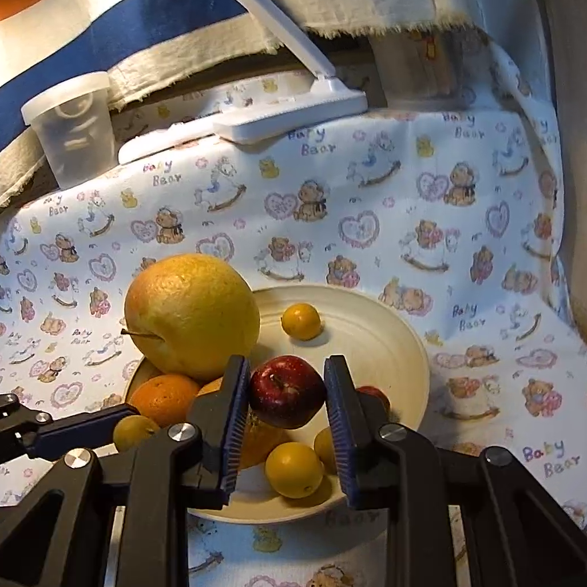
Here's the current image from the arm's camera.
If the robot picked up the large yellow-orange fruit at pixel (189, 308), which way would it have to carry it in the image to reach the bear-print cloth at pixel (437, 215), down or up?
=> Up
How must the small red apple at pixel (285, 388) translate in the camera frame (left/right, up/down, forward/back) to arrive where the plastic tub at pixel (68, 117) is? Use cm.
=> 21.4 centimetres to the left, 19.2 centimetres up, 16.0 centimetres forward
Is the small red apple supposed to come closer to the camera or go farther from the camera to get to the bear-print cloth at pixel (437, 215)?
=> Farther
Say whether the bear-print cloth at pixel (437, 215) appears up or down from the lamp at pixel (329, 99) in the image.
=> Down
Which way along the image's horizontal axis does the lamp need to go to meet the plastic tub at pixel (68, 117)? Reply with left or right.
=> Left
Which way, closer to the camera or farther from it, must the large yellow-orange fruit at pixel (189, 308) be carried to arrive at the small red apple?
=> Closer
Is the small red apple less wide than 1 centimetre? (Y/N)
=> N
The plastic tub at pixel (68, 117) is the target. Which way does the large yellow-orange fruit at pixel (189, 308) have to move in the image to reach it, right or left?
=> Left
